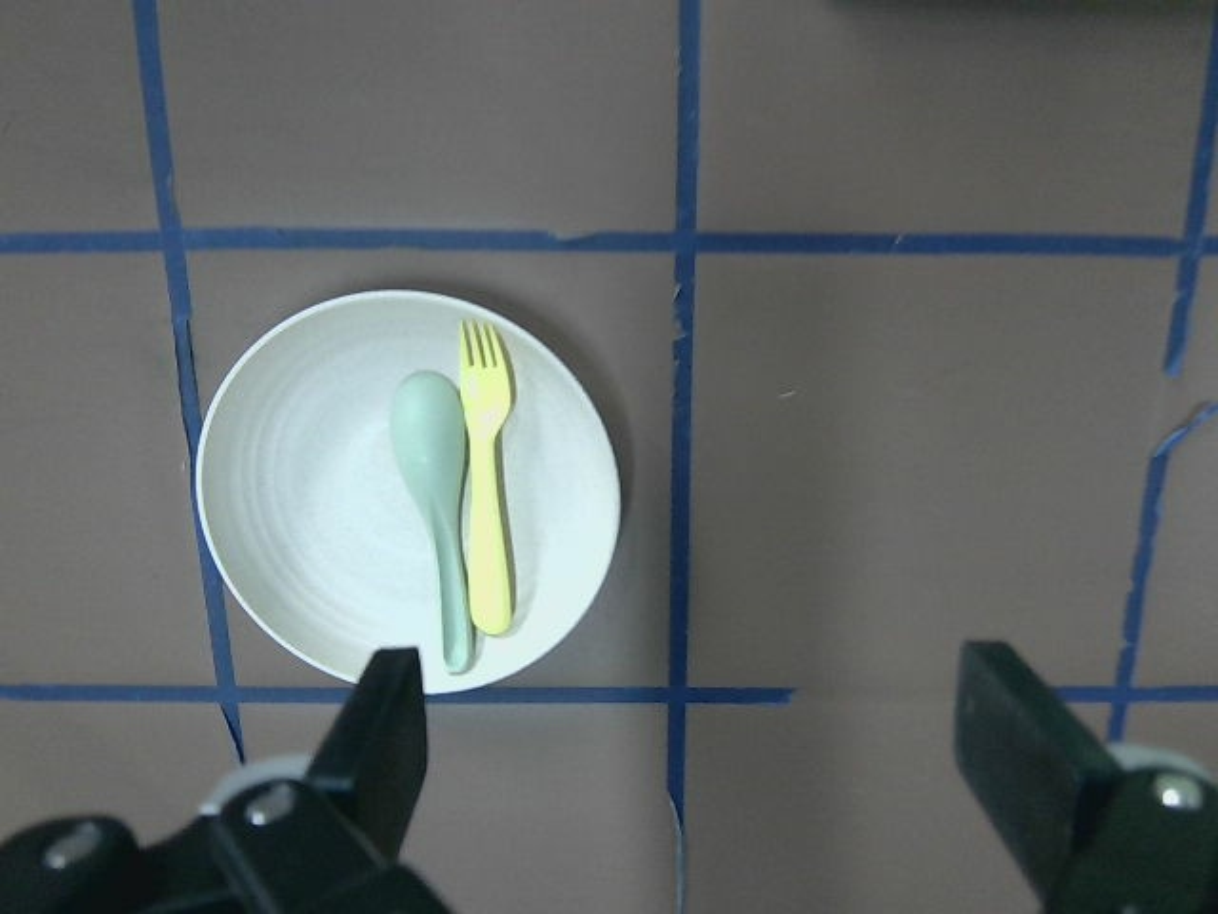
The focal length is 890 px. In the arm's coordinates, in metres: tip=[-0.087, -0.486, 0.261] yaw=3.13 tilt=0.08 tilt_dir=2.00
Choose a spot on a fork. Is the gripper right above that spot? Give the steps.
Fork: pixel (484, 360)
Going straight down, the gripper lands at: (642, 375)
Gap right in the picture ≈ -0.074 m
Gap up in the picture ≈ 0.010 m
Picture right, in the arm's axes = (cos(yaw), sin(yaw)) = (cos(3.13), sin(3.13)) = (-1.000, 0.012)
Picture up, in the arm's axes = (-sin(yaw), cos(yaw)) = (-0.012, -1.000)
Move = gap right × picture right + gap up × picture up = -0.074 × (-1.000, 0.012) + 0.010 × (-0.012, -1.000) = (0.074, -0.011) m
Target = tip + move = (-0.087, -0.486) + (0.074, -0.011) = (-0.013, -0.497) m
Length of the move = √(0.074² + (-0.011)²) = 0.075 m
Lined up (within 0.02 m)? 0.075 ≥ 0.02, so no
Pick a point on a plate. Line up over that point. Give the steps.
Plate: pixel (314, 534)
Going straight down, the gripper lands at: (642, 375)
Gap right in the picture ≈ -0.165 m
Gap up in the picture ≈ -0.077 m
Picture right, in the arm's axes = (cos(yaw), sin(yaw)) = (cos(3.13), sin(3.13)) = (-1.000, 0.012)
Picture up, in the arm's axes = (-sin(yaw), cos(yaw)) = (-0.012, -1.000)
Move = gap right × picture right + gap up × picture up = -0.165 × (-1.000, 0.012) + (-0.077) × (-0.012, -1.000) = (0.166, 0.075) m
Target = tip + move = (-0.087, -0.486) + (0.166, 0.075) = (0.079, -0.411) m
Length of the move = √(0.166² + 0.075²) = 0.182 m
Already lined up (within 0.02 m)? 0.182 ≥ 0.02, so no
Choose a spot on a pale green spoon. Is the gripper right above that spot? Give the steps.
Pale green spoon: pixel (425, 414)
Going straight down, the gripper lands at: (642, 375)
Gap right in the picture ≈ -0.103 m
Gap up in the picture ≈ -0.014 m
Picture right, in the arm's axes = (cos(yaw), sin(yaw)) = (cos(3.13), sin(3.13)) = (-1.000, 0.012)
Picture up, in the arm's axes = (-sin(yaw), cos(yaw)) = (-0.012, -1.000)
Move = gap right × picture right + gap up × picture up = -0.103 × (-1.000, 0.012) + (-0.014) × (-0.012, -1.000) = (0.103, 0.013) m
Target = tip + move = (-0.087, -0.486) + (0.103, 0.013) = (0.016, -0.473) m
Length of the move = √(0.103² + 0.013²) = 0.104 m
Lined up (within 0.02 m)? 0.104 ≥ 0.02, so no
